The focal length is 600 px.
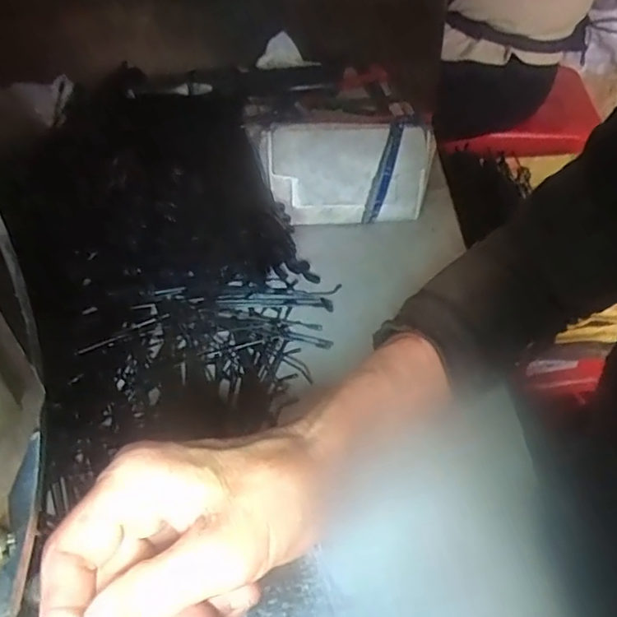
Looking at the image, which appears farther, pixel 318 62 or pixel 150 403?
pixel 318 62

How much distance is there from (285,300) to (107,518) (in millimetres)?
214

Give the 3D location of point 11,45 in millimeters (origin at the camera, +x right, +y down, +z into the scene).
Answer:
(-257, -227, 519)

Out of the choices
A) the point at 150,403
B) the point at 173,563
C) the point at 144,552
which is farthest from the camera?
the point at 150,403

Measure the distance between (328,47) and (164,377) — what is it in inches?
12.54

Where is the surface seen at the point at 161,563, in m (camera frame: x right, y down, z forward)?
(-0.050, 0.088, 0.206)

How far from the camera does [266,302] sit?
1.339 ft

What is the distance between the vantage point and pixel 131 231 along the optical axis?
39.0 centimetres

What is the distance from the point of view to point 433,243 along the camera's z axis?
1.471ft

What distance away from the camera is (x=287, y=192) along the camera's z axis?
0.445 meters

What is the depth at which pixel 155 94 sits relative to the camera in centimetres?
50.2

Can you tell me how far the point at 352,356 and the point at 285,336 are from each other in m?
0.045

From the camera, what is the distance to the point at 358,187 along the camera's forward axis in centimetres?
45.0

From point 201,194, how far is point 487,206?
60.0 cm

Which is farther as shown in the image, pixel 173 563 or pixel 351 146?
pixel 351 146

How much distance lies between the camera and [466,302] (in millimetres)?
312

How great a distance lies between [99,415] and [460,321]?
0.208 meters

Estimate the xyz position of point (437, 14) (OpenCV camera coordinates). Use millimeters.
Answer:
(116, -265, 541)

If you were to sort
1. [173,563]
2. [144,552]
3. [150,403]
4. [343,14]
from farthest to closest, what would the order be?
[343,14] → [150,403] → [144,552] → [173,563]

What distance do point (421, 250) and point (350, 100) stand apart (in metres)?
0.146

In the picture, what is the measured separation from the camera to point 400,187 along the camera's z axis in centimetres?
45.4

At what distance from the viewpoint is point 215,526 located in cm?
21.1

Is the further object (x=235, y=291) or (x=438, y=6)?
(x=438, y=6)
